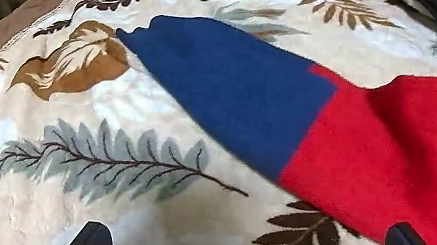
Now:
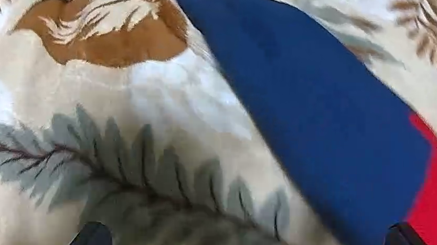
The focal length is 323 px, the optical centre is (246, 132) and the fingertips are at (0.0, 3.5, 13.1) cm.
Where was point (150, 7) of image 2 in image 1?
[100, 47]
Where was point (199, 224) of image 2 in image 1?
[143, 172]
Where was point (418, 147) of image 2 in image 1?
[320, 88]
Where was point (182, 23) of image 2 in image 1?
[123, 52]
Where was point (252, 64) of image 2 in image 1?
[174, 66]
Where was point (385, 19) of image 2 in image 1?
[290, 3]
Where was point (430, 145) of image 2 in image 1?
[332, 84]
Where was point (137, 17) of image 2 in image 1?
[92, 56]
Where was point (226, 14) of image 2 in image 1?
[156, 38]
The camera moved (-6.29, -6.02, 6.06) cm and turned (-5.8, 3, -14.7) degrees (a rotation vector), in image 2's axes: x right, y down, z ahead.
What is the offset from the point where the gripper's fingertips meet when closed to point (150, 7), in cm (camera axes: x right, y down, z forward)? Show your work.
Same point in image 1: (100, 47)
Lens distortion: too large to triangulate
Estimated depth ≈ 21.2 cm
Right of the camera ≈ -6.9 cm
Down from the camera ≈ -9.0 cm
From the fingertips = (right, down, depth) − fingertips = (-6.9, -9.0, 21.2) − (0.0, 3.5, 13.1) = (-6.9, -12.5, 8.1) cm
Between the fingers? no
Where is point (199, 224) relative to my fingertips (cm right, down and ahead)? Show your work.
Same point in image 1: (143, 172)
Lens distortion: small
Without the rotation = (143, 172) rotated by (5.8, -3, 14.7) degrees = (122, 110)
Disparity in y = 110 − 224 = -114 px
Pixels from centre = 110 − 132 = -22 px
Depth = (focal length × move down − pixels from centre × move ahead) / disparity = (323 × (-6.02) − (-22) × 6.06) / (-114) = (-1944.46 − (-133.32)) / (-114) = -1811.14 / (-114) = 15.9 cm
Right of the camera ≈ -2.4 cm
Down from the camera ≈ 4.7 cm
From the fingertips = (right, down, depth) − fingertips = (-2.4, 4.7, 15.9) − (0.0, 3.5, 13.1) = (-2.4, 1.2, 2.8) cm
Between the fingers? no
